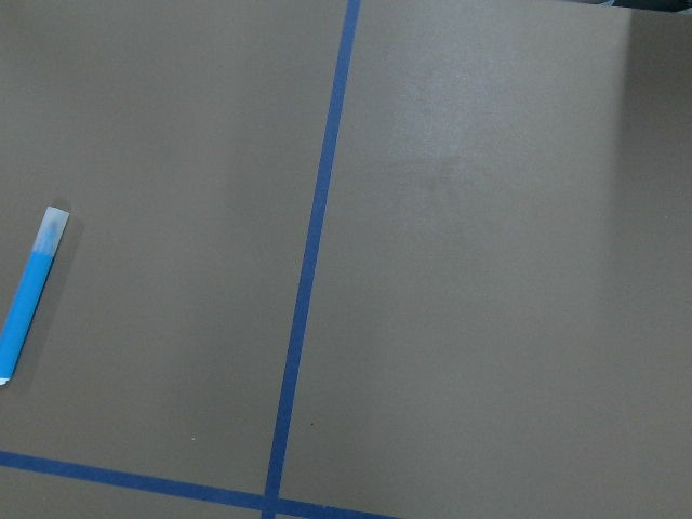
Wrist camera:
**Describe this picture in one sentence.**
A blue pen-like stick with a pale end lies on a plain grey surface marked with crossing blue lines, and a dark object just shows at the top right edge.

**what is distance of the blue pen at (27,308) to the camera
[cm] Round it.**
36 centimetres.

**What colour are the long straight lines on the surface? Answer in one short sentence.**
The lines are blue.

**Estimate the true distance between pixel (331,184) and pixel (674,205). [cm] Round it.**
Just about 25 centimetres.

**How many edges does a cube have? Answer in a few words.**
Twelve edges

**How far does the blue pen at (27,308) sit from pixel (656,102) in cm? Round it.**
Looks like 49 centimetres.

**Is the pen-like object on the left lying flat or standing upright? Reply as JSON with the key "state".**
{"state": "lying flat"}

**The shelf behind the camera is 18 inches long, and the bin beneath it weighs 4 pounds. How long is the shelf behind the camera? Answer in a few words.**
18 inches

